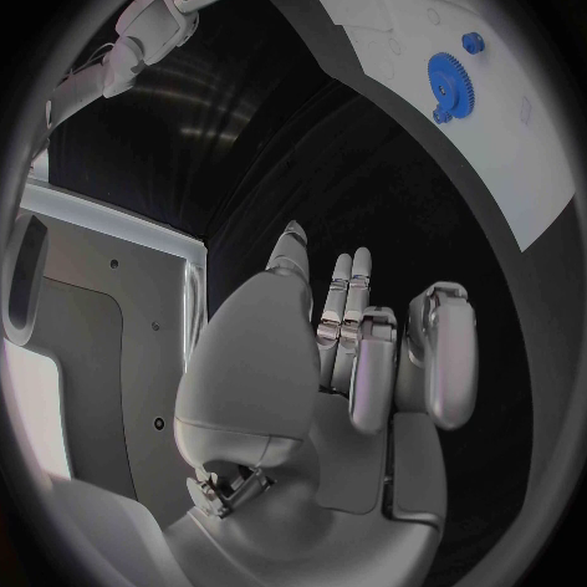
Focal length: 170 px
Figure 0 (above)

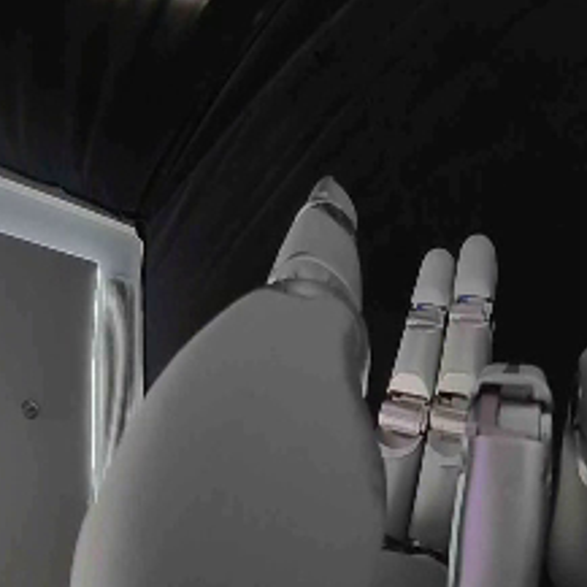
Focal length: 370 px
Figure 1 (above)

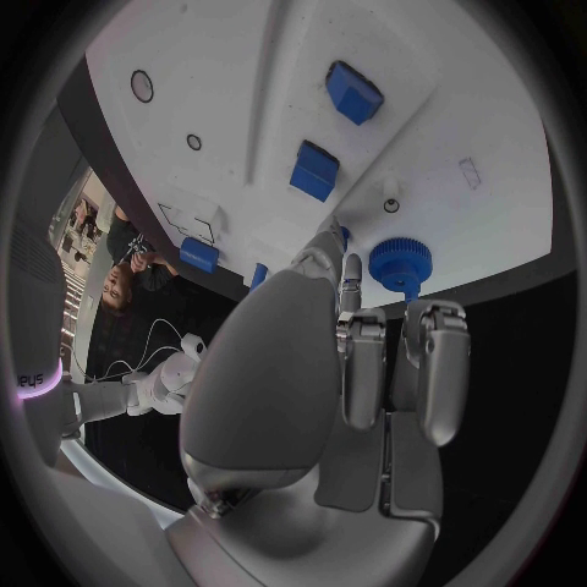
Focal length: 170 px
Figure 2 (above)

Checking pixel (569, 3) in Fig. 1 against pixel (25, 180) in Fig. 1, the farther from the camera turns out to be pixel (25, 180) in Fig. 1.
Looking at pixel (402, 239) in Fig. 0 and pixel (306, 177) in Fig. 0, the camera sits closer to pixel (402, 239) in Fig. 0.
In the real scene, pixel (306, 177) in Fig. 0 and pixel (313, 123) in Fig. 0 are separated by 300 millimeters, point to point.
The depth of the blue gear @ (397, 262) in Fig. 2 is 119 millimeters.
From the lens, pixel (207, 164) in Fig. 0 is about 1023 millimeters away.
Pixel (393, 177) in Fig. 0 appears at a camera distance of 464 millimeters.
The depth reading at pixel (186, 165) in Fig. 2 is 103 millimeters.
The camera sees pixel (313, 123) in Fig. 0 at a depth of 747 millimeters.
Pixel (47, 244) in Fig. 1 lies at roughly 1342 millimeters from the camera.
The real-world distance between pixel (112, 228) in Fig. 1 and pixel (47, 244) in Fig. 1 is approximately 293 millimeters.
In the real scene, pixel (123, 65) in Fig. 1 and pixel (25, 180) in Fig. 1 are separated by 656 millimeters, point to point.
